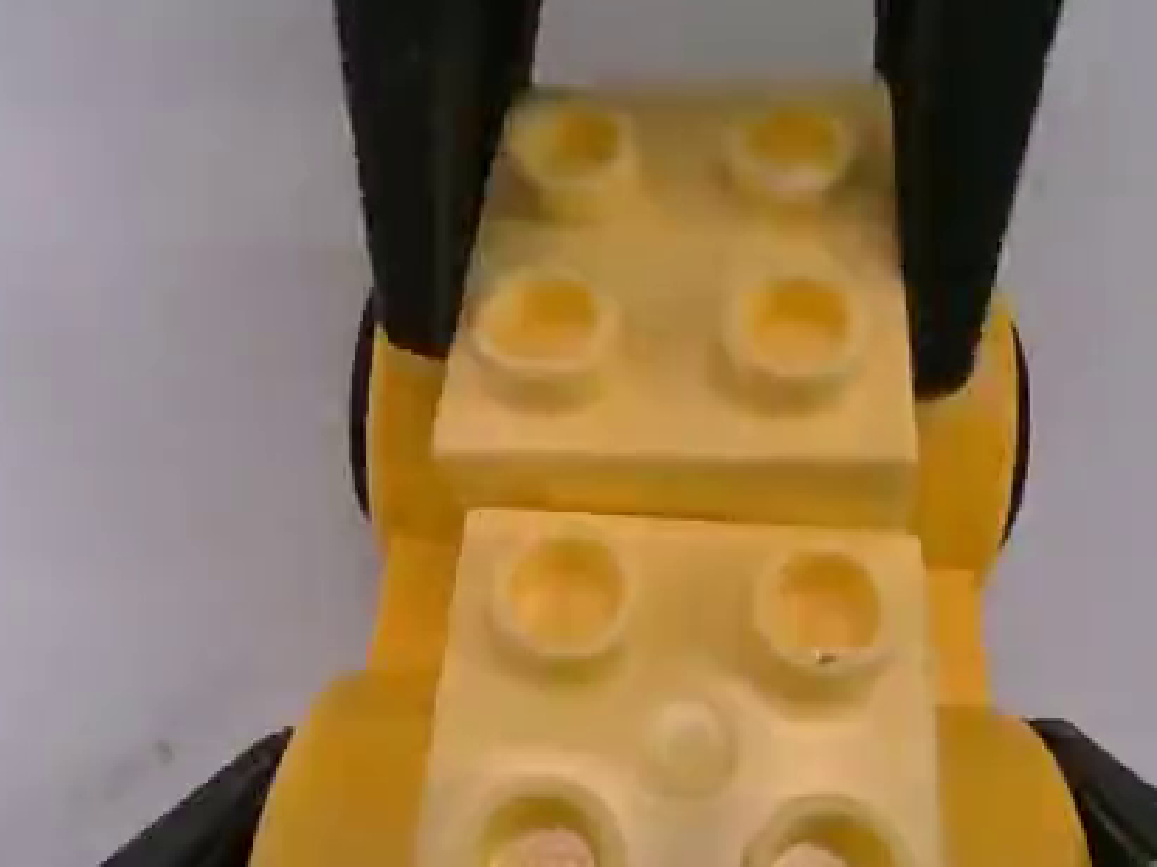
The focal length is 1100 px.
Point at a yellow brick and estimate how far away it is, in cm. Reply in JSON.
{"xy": [682, 843], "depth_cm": 6.4}
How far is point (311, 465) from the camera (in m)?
0.121
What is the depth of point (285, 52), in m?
0.157
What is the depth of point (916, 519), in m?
0.092
